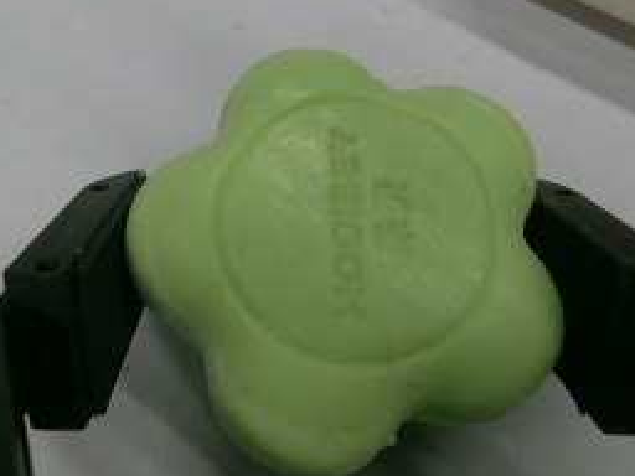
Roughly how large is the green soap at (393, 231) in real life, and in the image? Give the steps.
Physical size ~ 5.6 cm
Endpoints: (164, 320), (535, 177)
Size in the image = sqrt((535 - 164)**2 + (320 - 177)**2) = 398 px
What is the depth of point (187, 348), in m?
0.105
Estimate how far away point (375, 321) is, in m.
0.064
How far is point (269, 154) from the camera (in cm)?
6.9
